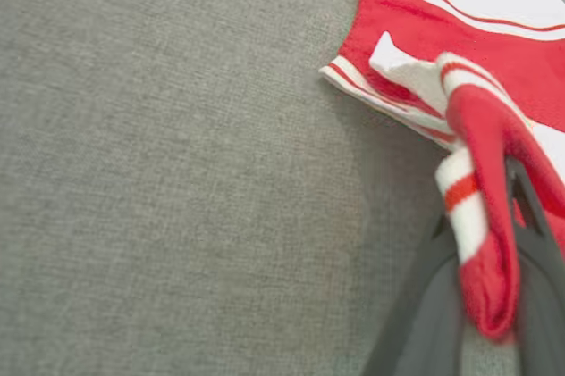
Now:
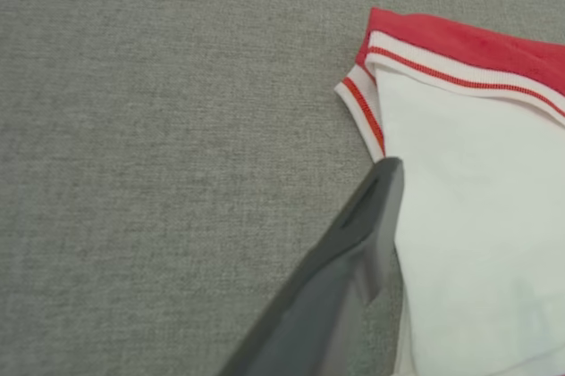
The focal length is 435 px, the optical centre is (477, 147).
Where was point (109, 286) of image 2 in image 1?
[74, 218]
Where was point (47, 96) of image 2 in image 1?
[54, 25]
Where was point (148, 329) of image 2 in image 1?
[102, 266]
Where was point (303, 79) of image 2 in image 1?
[298, 70]
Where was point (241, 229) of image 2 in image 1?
[210, 195]
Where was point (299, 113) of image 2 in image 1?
[287, 102]
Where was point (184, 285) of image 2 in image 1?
[145, 234]
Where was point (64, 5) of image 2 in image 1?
out of view
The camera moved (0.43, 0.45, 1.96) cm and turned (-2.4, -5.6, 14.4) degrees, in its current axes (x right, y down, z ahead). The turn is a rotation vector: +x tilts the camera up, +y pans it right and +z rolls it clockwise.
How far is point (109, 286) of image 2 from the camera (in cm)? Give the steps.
Same point in image 1: (74, 218)
Lens distortion: too large to triangulate
Depth ≈ 12.1 cm
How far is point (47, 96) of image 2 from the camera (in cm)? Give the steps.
Same point in image 1: (54, 25)
Lens distortion: too large to triangulate
Depth ≈ 14.5 cm
